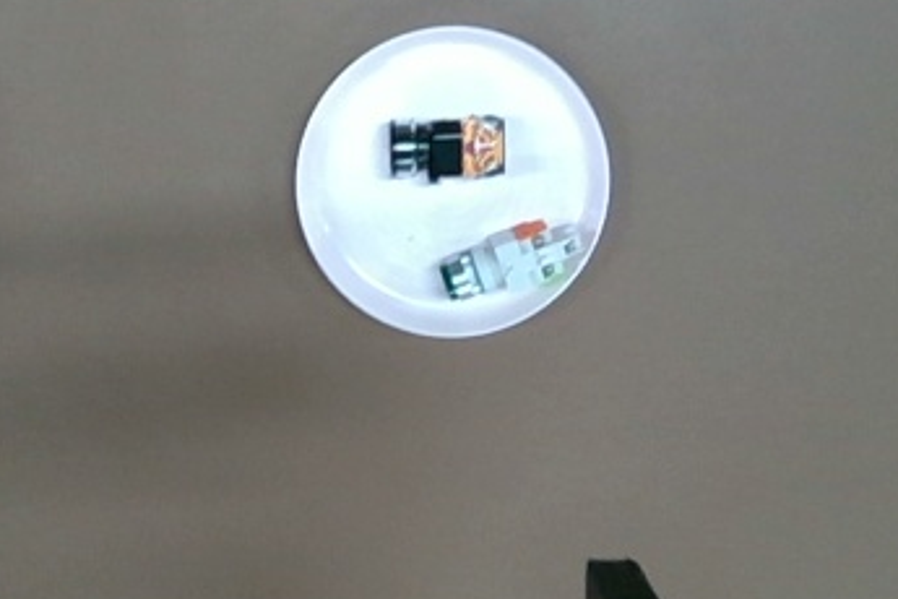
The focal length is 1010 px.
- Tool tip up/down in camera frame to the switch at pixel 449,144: up
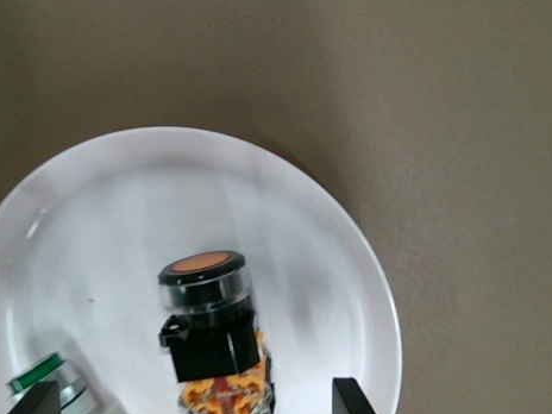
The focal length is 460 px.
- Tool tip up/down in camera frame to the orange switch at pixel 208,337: up
